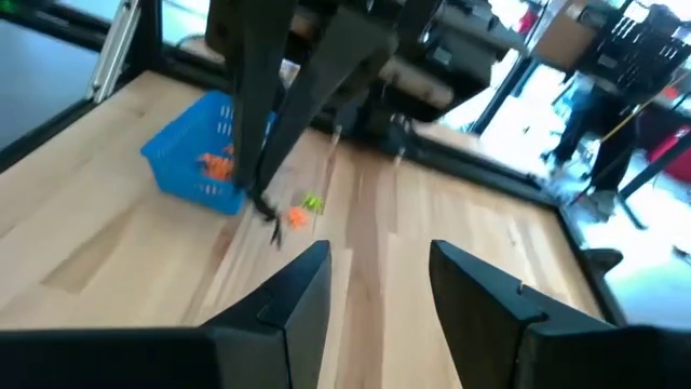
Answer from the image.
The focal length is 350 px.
Tell me how much farther the gripper must advance to line up with the blue basket seen at 195,135.
A) 7.6 inches
B) 13.4 inches
C) 23.4 inches
D) 4.4 inches
=> B)
How much left-right adjustment before the fingers are lined up with the blue basket seen at 195,135?
A) right by 8.2 inches
B) left by 8.2 inches
=> B)
